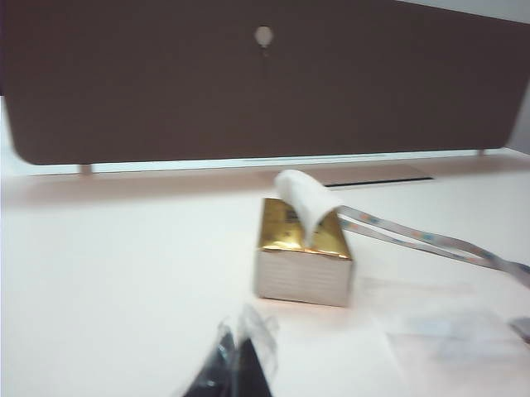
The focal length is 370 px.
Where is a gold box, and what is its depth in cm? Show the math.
Location: (293, 270)
Opposite edges: (257, 246), (352, 258)
Apparent span = √((352 − 257)² + (258 − 246)²) = 96 px
True span ≈ 9.4 cm
Depth = focal length × true span / apparent span = 370 × 9.4 / 96 = 36.2 cm
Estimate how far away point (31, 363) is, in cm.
29.2
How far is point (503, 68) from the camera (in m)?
0.94
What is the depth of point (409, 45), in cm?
79.7
